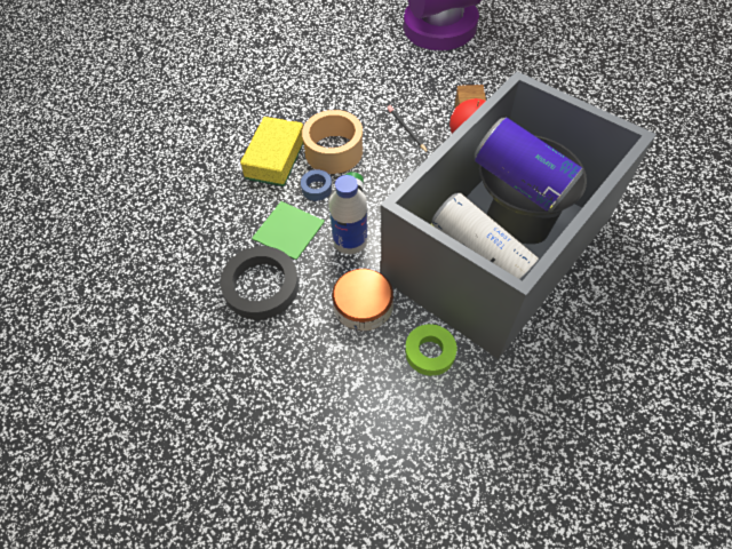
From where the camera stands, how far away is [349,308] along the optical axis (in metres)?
0.79

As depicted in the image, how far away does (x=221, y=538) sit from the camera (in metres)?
0.67

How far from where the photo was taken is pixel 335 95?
1.06 m

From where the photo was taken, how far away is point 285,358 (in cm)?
78.7

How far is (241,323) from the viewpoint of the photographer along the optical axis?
817 mm

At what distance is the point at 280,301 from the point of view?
31.78 inches

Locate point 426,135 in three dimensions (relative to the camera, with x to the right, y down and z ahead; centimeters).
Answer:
(10.1, -23.7, 100.2)

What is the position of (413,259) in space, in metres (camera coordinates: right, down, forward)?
(0.060, -0.020, 0.748)

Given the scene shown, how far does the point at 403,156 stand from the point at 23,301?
2.094 ft

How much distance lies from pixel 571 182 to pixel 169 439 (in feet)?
1.94

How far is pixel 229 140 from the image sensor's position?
3.309ft

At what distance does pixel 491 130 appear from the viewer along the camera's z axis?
0.74 metres

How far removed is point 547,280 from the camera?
28.28 inches

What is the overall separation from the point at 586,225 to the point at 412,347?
10.21 inches

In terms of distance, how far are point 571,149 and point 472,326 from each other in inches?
11.69

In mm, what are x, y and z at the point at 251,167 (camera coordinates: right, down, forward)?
(-185, -172, 927)

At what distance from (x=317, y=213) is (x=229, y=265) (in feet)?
0.55

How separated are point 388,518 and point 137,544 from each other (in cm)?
29.5
